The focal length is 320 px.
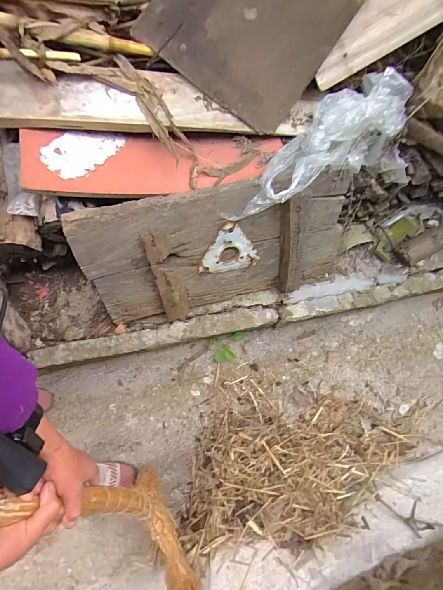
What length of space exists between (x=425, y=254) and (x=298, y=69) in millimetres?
632

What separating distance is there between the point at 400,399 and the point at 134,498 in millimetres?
844

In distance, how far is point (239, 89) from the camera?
0.725 metres

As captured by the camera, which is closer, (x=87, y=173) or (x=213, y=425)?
(x=87, y=173)

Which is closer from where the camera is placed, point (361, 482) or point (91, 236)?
point (91, 236)

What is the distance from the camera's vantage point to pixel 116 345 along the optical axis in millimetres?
914

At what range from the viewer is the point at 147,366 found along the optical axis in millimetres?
1040

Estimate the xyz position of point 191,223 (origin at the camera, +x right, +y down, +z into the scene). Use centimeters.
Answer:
(-6.9, -16.6, 74.9)

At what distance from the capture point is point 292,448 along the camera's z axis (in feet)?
2.886

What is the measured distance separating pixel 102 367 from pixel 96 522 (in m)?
0.423

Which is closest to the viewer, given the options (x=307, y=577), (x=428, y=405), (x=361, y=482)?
(x=307, y=577)

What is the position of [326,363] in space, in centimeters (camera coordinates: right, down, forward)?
(34.3, 22.4, 105.7)

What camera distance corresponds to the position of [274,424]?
0.961 meters

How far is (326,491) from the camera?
84.4 centimetres

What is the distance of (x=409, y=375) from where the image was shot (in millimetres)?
1048

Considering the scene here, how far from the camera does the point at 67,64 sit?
26.33 inches

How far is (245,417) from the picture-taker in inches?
37.39

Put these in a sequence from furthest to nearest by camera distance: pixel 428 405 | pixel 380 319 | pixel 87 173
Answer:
1. pixel 380 319
2. pixel 428 405
3. pixel 87 173

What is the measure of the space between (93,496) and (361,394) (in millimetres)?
840

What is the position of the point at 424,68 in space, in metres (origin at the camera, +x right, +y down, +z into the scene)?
(0.534, -0.597, 0.862)

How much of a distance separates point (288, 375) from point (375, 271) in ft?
1.421

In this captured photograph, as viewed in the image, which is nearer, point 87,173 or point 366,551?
point 87,173

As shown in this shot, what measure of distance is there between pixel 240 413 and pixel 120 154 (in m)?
0.780
